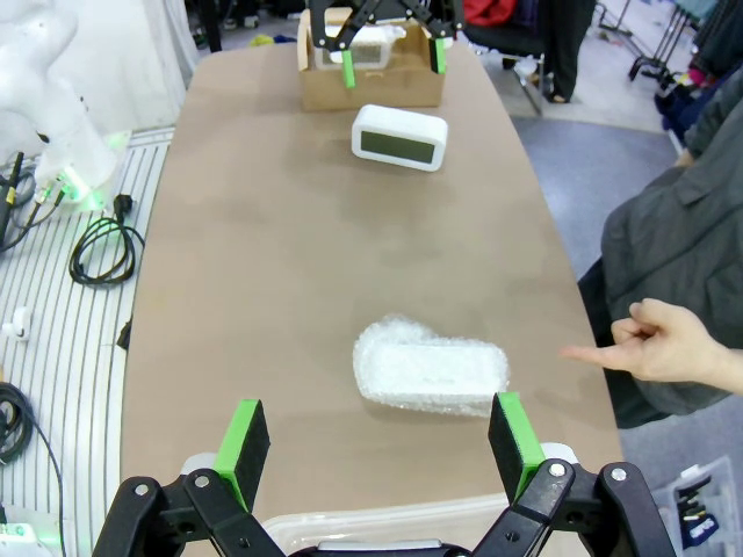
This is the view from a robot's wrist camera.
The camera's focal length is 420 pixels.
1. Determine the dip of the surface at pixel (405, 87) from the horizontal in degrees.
87
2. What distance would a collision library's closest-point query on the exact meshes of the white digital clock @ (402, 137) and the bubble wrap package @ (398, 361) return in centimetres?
26.8
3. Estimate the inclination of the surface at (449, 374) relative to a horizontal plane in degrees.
11
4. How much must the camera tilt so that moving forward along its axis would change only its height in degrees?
29
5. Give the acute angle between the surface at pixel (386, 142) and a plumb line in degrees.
1
